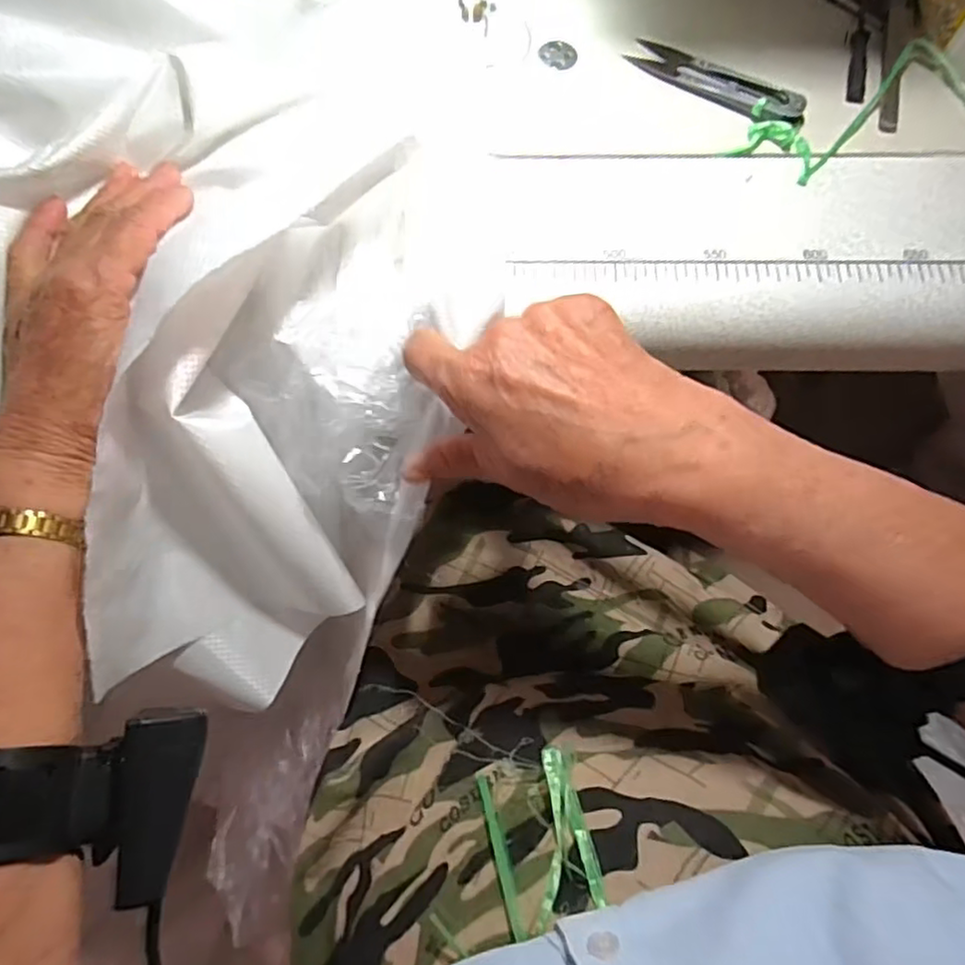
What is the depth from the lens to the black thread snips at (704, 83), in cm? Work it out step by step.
Edges: (625, 55), (803, 119)
Physical size across the line of sight ≈ 10.3 cm
Size in the image = √((803 - 625)² + (119 - 55)²) = 189 px
Focal length ≈ 650 px
Distance from the camera = focal length · physical size / size in the image = 650 · 10.3 / 189 = 35.4 cm
